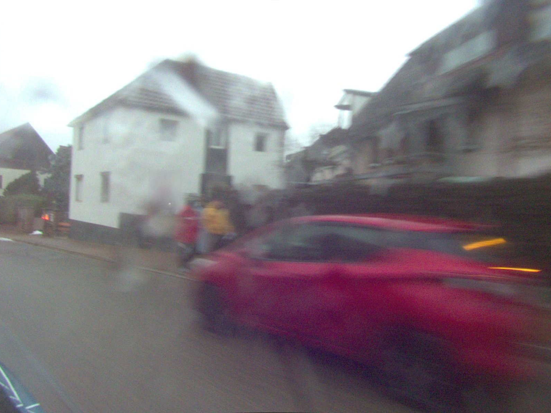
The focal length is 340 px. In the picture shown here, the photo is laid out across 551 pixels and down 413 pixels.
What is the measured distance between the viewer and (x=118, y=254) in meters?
12.3

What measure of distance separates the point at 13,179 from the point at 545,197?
42.9 meters

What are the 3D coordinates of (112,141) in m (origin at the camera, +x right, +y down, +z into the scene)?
(-6.76, -2.61, 14.28)

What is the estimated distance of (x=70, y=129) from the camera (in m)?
18.1

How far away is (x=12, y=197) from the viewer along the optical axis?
28122 mm

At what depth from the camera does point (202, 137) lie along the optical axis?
15161 millimetres

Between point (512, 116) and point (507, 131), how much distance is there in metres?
0.37

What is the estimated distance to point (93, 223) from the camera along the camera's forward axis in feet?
51.3

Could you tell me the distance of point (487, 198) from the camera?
5.26m

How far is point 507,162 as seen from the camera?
7.94 meters

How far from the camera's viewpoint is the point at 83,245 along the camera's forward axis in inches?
624

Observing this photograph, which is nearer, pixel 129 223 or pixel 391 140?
pixel 391 140

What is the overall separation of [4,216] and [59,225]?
977 cm

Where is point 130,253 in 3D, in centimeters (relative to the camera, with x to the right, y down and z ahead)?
(-526, 166, 1246)

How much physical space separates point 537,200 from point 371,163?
359 inches

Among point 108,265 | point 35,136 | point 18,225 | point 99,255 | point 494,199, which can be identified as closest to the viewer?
point 494,199

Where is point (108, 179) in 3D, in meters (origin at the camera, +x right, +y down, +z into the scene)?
(-6.99, -1.09, 14.44)

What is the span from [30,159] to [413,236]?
4751 centimetres

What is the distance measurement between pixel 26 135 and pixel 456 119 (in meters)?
41.1

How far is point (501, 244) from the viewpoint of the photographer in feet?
9.66

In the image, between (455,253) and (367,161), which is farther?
(367,161)

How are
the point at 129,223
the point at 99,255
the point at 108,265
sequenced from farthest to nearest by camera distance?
the point at 129,223 > the point at 99,255 > the point at 108,265

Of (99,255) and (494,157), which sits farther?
(99,255)
